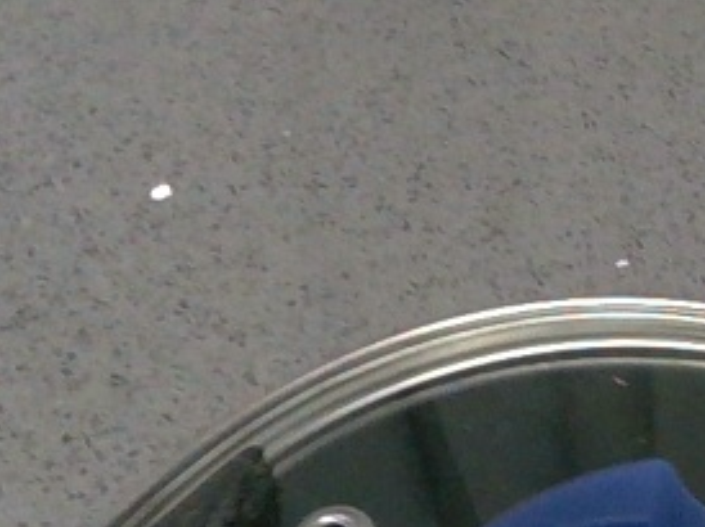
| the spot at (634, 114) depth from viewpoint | 12.9 inches |
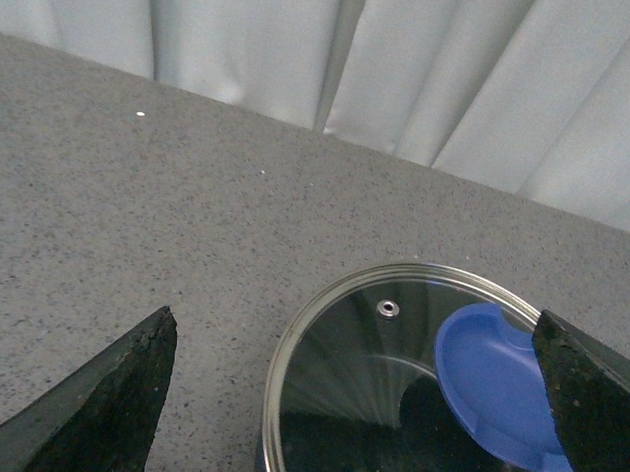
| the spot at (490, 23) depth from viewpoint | 14.7 inches |
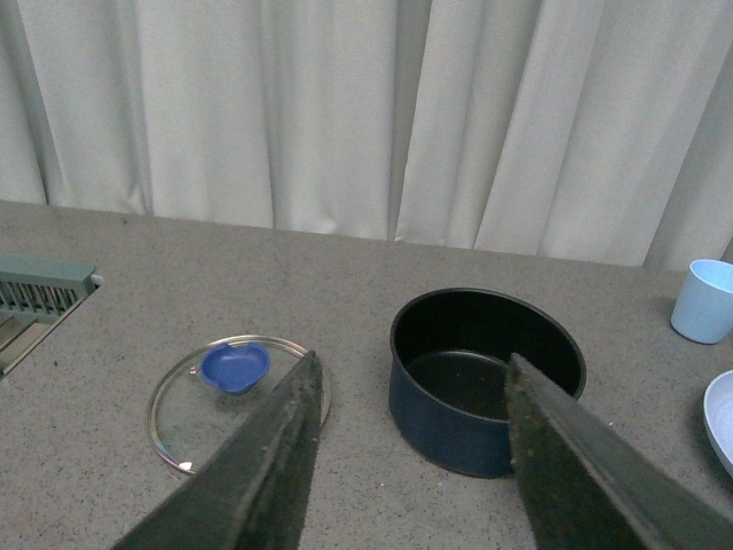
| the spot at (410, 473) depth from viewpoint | 15.2 inches |
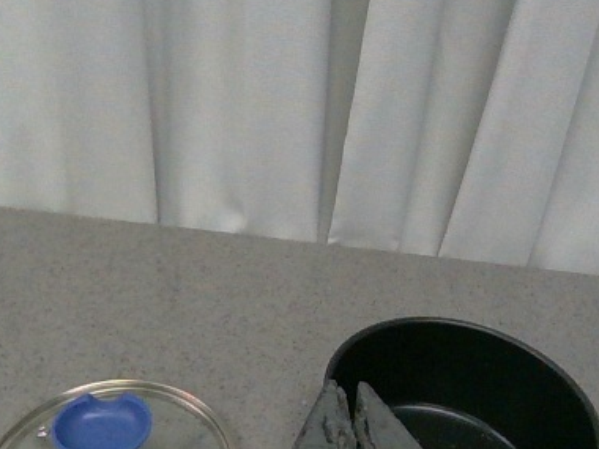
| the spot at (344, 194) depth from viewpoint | 26.5 inches |
